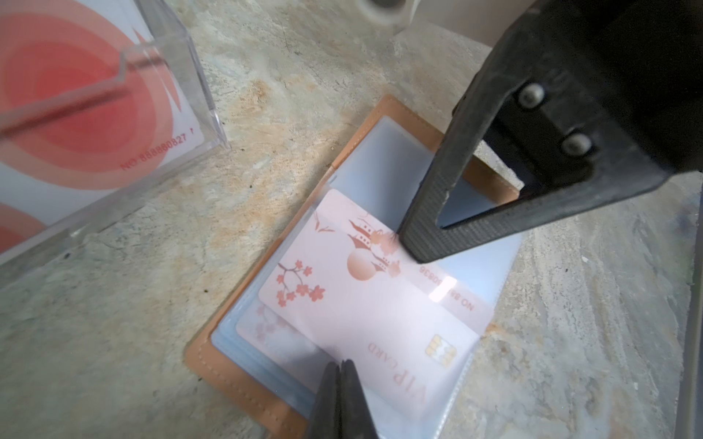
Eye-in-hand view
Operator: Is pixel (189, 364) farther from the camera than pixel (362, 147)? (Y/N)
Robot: N.
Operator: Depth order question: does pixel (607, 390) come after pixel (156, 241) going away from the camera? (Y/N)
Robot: Y.
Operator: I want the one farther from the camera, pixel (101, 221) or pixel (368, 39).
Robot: pixel (368, 39)
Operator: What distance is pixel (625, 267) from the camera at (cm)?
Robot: 20.0
